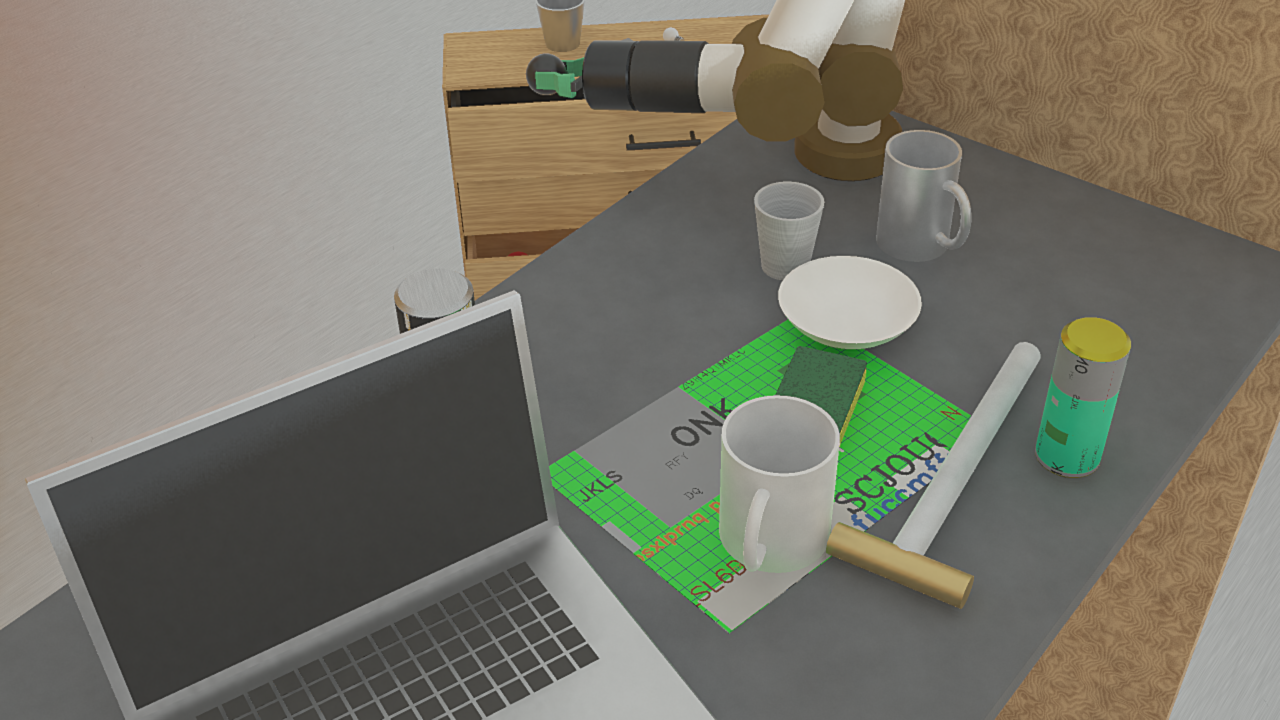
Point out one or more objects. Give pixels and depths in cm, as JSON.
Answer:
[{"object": "cup", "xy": [787, 235], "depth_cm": 134.7}, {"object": "bowl", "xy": [849, 301], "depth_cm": 135.5}]

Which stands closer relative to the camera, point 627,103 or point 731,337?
point 731,337

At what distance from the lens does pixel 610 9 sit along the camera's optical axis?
384.6 cm

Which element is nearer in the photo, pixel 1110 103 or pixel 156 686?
pixel 156 686

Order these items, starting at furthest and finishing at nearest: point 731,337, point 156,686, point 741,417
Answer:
point 731,337, point 741,417, point 156,686

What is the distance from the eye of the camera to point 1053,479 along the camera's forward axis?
1178mm

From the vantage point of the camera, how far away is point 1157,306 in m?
1.350

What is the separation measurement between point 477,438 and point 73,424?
181.4 cm

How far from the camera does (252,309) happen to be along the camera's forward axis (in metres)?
2.869

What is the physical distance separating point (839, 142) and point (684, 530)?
55.5cm

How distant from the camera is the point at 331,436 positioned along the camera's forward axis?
985mm

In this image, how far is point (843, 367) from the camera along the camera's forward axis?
4.101 ft

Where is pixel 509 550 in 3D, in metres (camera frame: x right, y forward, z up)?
(-0.102, 1.112, -0.149)

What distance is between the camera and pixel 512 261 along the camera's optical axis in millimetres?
2302

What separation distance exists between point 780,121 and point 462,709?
675 millimetres

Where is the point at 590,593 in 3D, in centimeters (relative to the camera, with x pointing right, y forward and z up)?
(-3.7, 107.8, -17.6)

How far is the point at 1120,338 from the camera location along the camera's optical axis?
1.106m

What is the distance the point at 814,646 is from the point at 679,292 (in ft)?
1.439
